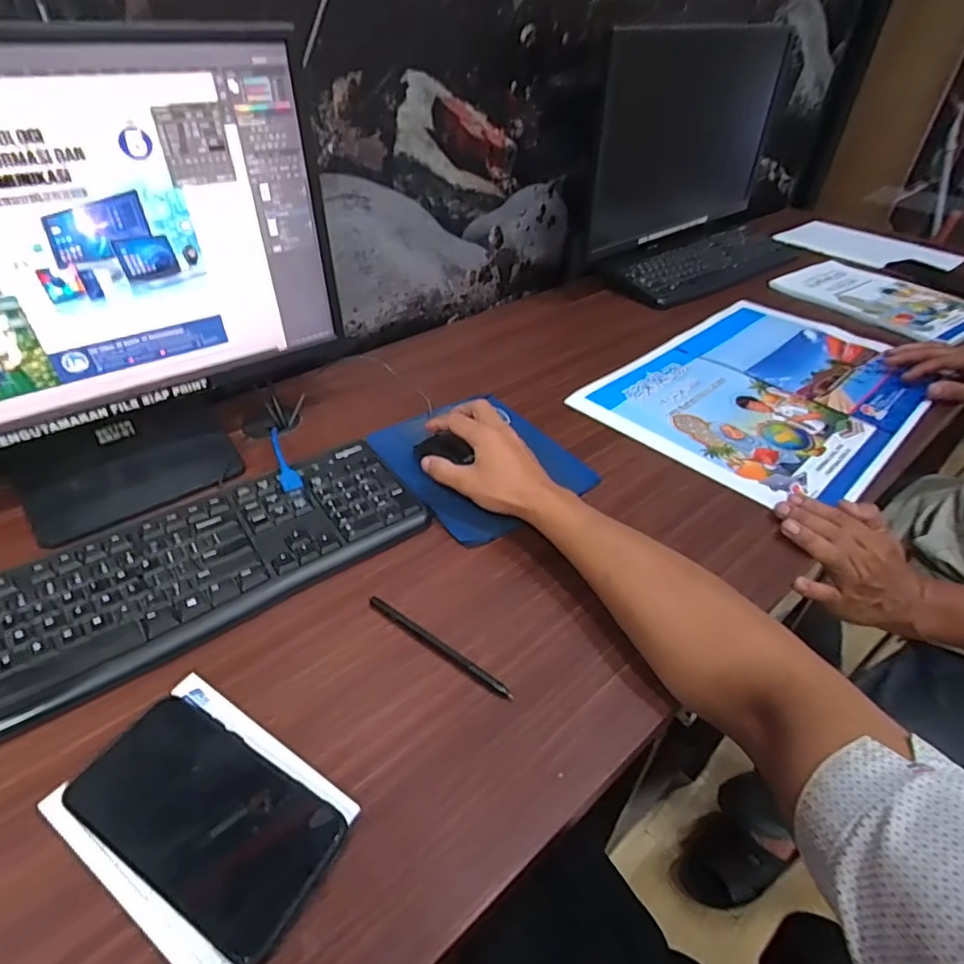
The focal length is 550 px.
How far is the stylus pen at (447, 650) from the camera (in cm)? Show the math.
Edge pixels: (370, 599), (512, 698)
Physical size across the view ≈ 13.2 cm
Size in the image = √((512 − 370)² + (698 − 599)²) = 173 px
Distance = focal length × physical size ÷ size in the image = 550 × 13.2 ÷ 173 = 42.0 cm
